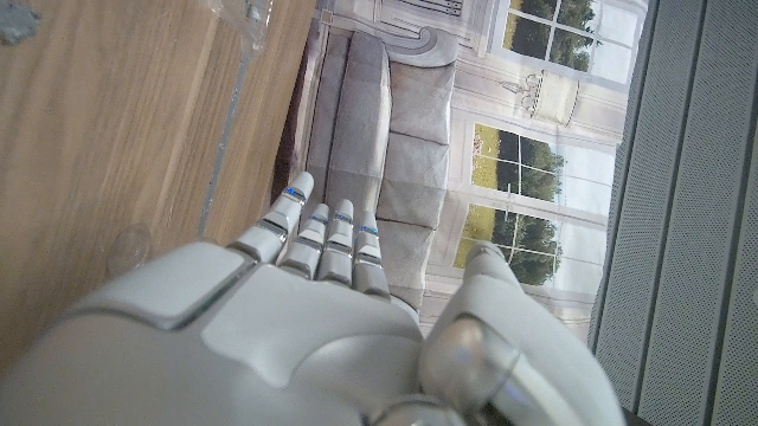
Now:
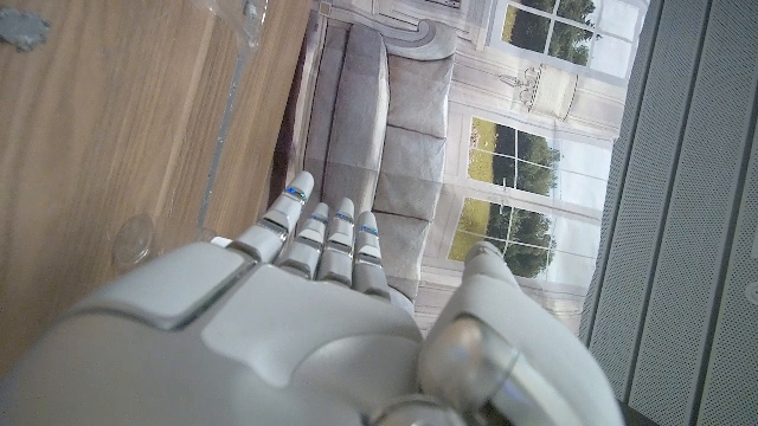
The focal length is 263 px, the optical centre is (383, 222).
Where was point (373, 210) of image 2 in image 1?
[376, 216]
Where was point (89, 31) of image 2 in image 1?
[84, 26]
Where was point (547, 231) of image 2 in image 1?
[553, 237]
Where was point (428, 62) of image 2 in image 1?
[429, 69]
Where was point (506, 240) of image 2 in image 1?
[512, 247]
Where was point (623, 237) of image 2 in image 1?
[626, 241]
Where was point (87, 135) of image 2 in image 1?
[80, 138]
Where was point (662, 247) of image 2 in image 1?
[666, 253]
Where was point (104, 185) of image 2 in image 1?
[98, 192]
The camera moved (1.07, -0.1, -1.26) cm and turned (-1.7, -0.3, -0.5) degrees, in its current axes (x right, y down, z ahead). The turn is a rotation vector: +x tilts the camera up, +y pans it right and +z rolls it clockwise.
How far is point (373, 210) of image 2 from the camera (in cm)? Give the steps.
Same point in image 1: (376, 216)
Lens distortion: small
Corrected for the turn = (376, 216) rotated by (1.7, 0.3, 0.5) degrees = (377, 208)
Parallax in x = 377 - 373 = 4 px, too small to triangulate
Depth ≈ 63.7 cm
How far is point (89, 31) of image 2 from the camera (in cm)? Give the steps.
Same point in image 1: (84, 26)
Lens distortion: small, but non-square pixels can throw off triangulation
Depth ≈ 15.1 cm
